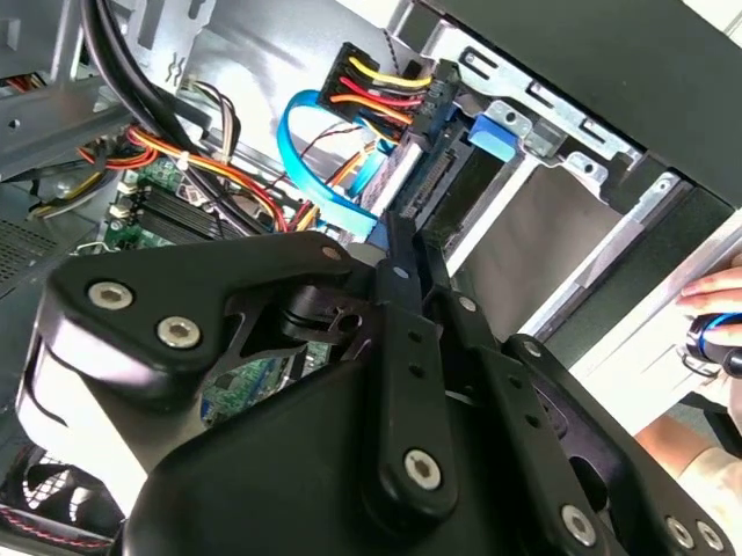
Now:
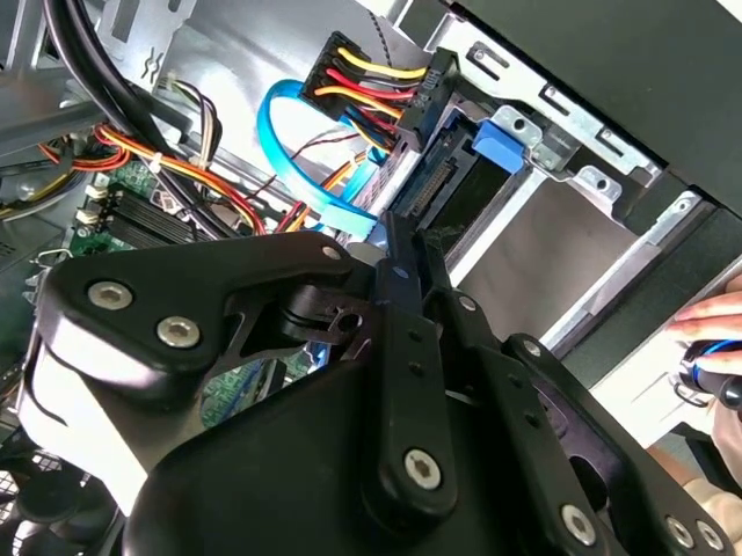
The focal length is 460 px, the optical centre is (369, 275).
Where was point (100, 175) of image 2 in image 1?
[129, 172]
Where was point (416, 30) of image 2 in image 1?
[413, 38]
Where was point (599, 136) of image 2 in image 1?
[583, 125]
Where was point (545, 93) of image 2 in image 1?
[531, 89]
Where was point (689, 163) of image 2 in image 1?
[665, 148]
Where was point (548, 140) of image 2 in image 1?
[539, 129]
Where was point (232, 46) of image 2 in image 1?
[247, 46]
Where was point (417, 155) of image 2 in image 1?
[420, 149]
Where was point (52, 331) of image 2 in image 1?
on the gripper
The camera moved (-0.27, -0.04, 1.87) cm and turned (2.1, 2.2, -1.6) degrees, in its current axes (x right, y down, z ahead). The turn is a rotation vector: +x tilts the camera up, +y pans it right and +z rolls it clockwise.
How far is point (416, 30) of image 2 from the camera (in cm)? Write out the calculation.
In image 1: (413, 38)
Lens distortion: small
Without the rotation = (413, 38) rotated by (-2.1, -2.2, 1.6) degrees = (401, 61)
Disparity in y = 61 - 30 = 31 px
Pixels from centre = 61 - 275 = -214 px
Depth = (focal length · move down - pixels from centre · move ahead) / disparity = (460 · (-0.04) - (-214) · 1.87) / 31 = (-18.4 - (-400.18)) / 31 = 381.78 / 31 = 12.3 cm
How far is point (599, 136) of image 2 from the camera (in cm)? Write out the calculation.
In image 1: (583, 125)
Lens distortion: small
Without the rotation = (583, 125) rotated by (-2.1, -2.2, 1.6) degrees = (563, 151)
Disparity in x = 563 - 599 = -36 px
Pixels from centre = 563 - 369 = 194 px
Depth = (focal length · move right - pixels from centre · move ahead) / disparity = (460 · (-0.27) - 194 · 1.87) / (-36) = (-124.2 - 362.78) / (-36) = -486.98 / (-36) = 13.5 cm
